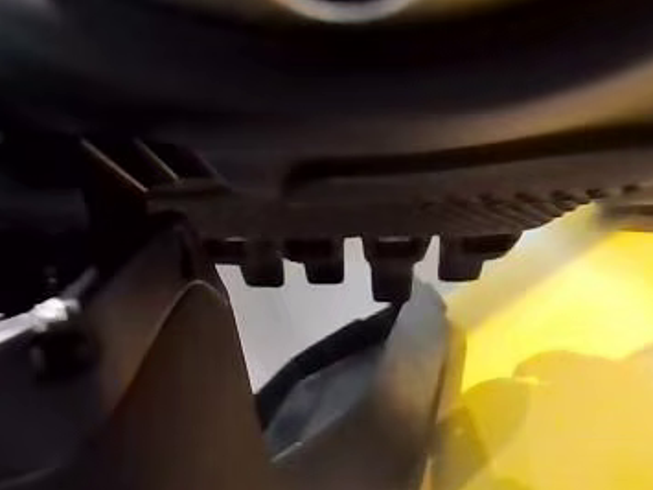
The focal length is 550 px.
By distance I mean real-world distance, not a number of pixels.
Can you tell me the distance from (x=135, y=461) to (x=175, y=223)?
0.03 m

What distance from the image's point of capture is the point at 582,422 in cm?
17.4

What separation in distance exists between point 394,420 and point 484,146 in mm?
164

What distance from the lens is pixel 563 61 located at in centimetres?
5.4

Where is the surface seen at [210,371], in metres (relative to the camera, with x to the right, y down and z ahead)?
(-0.014, 0.015, 0.065)

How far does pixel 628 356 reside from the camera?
184 mm

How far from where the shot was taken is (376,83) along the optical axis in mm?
54

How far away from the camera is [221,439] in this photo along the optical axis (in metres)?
0.07

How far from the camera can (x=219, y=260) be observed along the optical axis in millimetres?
102

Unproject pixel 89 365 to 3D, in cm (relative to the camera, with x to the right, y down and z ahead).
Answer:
(-2.0, 1.0, 4.5)

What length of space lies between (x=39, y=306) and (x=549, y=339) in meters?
0.21

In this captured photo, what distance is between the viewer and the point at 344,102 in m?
0.06

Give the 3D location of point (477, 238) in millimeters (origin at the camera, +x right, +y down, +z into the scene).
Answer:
(25, -1, 95)

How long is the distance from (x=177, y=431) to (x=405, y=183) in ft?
0.12

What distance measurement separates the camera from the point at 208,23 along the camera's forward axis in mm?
50

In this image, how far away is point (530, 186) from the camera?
0.07 metres
